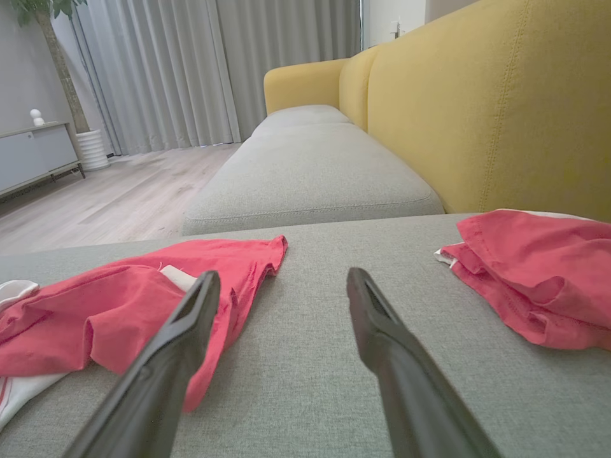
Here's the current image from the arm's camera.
camera-to-surface at (448, 43) distance ... 0.7 m
camera-to-surface at (226, 20) distance ... 3.2 m
camera-to-surface at (283, 137) distance ... 1.2 m
camera-to-surface at (279, 99) distance ... 2.7 m
camera-to-surface at (324, 86) distance ... 2.7 m
camera-to-surface at (113, 83) distance ... 3.4 m
